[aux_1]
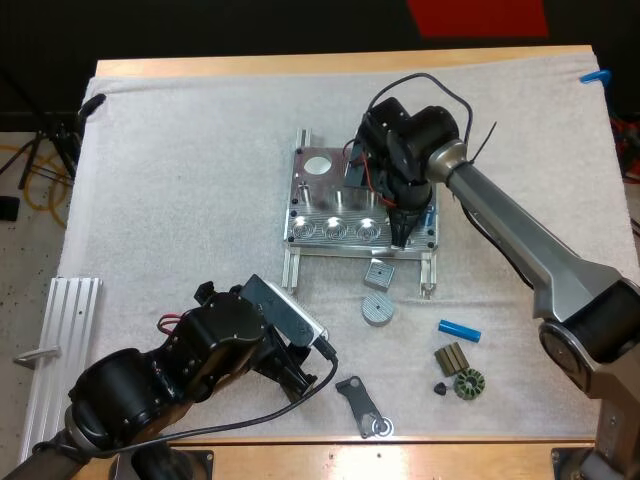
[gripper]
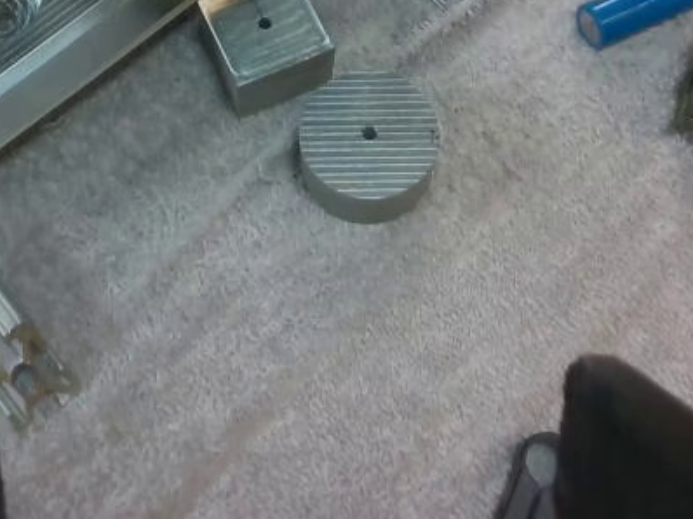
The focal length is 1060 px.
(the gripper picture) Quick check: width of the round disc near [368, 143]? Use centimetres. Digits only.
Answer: 4.9
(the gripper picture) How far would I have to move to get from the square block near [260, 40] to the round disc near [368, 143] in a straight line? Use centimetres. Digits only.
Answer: 5.6
